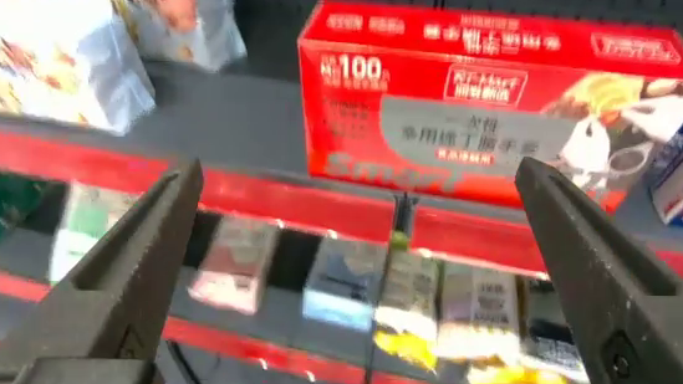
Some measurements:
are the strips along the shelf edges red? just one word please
yes

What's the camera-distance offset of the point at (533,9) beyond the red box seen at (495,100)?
Roughly 21.4 centimeters

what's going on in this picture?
a gripper with two dark fingers is in front of store-style shelves with red edges, holding a box of disposable gloves and various small packs.

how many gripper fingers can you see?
two

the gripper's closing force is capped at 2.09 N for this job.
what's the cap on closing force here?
2.09 N

